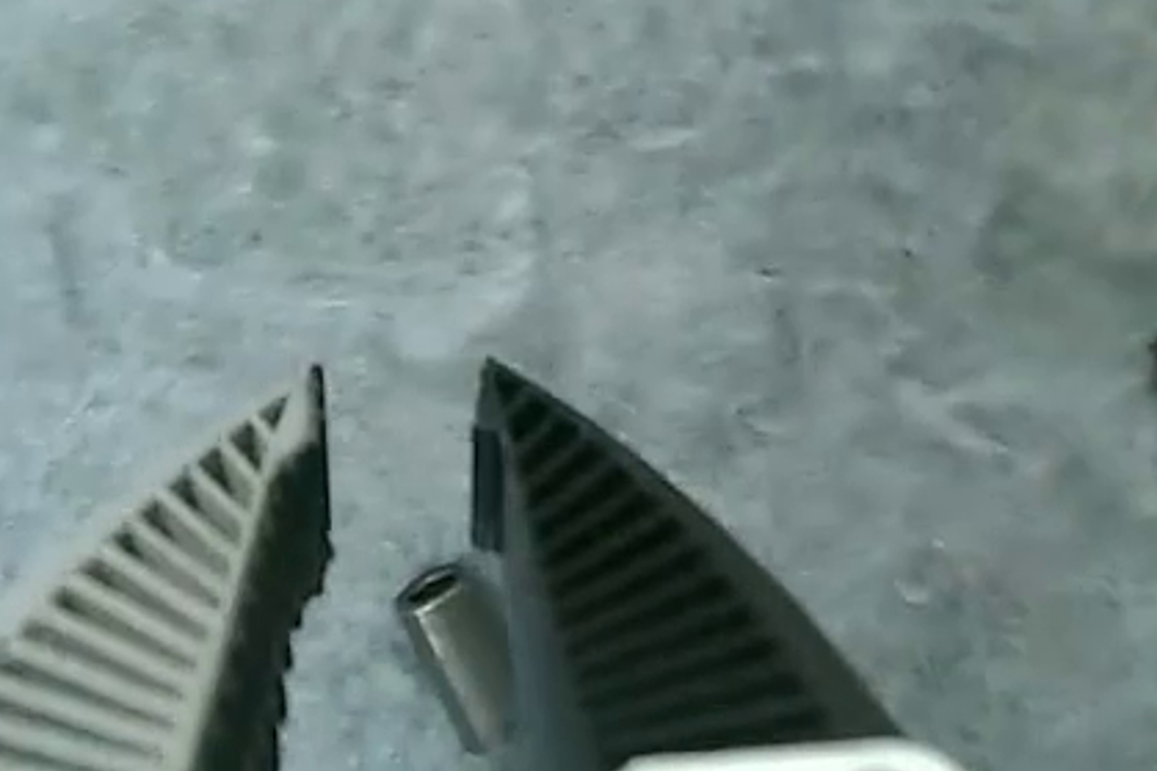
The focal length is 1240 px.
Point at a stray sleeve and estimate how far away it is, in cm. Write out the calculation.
Location: (459, 642)
Endpoints: (436, 563), (494, 751)
Apparent size = sqrt((494 - 436)^2 + (751 - 563)^2) = 197 px
True size: about 4.1 cm
Depth = focal length * true size / apparent size = 1240 * 4.1 / 197 = 25.8 cm
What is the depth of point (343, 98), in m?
0.237
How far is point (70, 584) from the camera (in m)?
0.097
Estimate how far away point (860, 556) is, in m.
0.250
